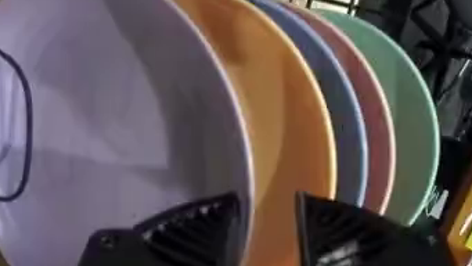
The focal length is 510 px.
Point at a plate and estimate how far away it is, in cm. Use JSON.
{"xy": [413, 111], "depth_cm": 30.9}
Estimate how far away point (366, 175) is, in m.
0.247
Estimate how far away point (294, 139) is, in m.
0.254
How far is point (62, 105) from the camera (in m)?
0.232
